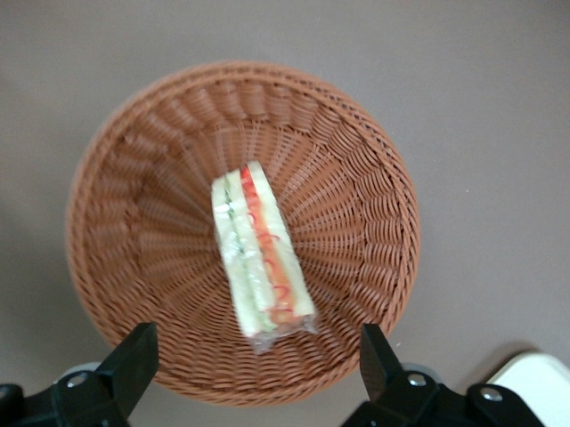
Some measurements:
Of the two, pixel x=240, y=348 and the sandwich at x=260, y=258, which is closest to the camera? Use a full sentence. When pixel x=240, y=348 and the sandwich at x=260, y=258 are compared by distance to the camera, the closer is the sandwich at x=260, y=258.
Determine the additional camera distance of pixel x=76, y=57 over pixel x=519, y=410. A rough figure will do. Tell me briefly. Relative to pixel x=519, y=410, pixel x=76, y=57 is further back by 22 cm.
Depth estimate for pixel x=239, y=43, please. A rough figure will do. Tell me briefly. The range from the camera to pixel x=239, y=43 is 31 cm.
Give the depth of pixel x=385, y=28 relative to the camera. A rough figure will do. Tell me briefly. Pixel x=385, y=28 appears at a camera distance of 31 cm.
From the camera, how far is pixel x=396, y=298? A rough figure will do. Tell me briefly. The distance between the lens and pixel x=396, y=298 is 29 cm.
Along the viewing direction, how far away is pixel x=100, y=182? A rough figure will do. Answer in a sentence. The distance between the camera and pixel x=100, y=182 comes out to 29 cm.
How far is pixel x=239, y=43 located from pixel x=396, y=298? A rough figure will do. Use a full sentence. The actual distance between pixel x=239, y=43 and pixel x=396, y=298 is close to 27 cm.
